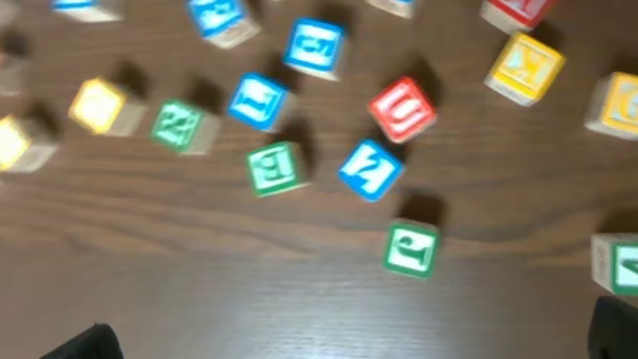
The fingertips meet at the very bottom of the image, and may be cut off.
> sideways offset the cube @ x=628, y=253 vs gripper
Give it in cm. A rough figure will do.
right by 17 cm
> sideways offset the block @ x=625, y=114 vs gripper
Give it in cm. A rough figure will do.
right by 16 cm
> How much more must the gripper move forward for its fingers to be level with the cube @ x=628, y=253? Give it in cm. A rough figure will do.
15 cm
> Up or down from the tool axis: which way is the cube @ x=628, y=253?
down
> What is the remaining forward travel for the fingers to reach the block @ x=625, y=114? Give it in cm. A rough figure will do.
19 cm
